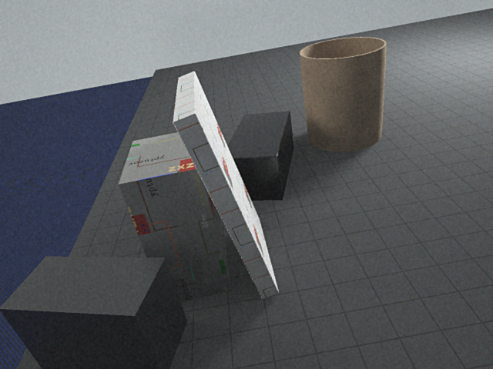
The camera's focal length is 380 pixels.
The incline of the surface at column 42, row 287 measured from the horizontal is 0 degrees.
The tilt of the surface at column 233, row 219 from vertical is 0 degrees.
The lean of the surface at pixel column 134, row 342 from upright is 0 degrees.
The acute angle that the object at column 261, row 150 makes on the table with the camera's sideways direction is 78 degrees.
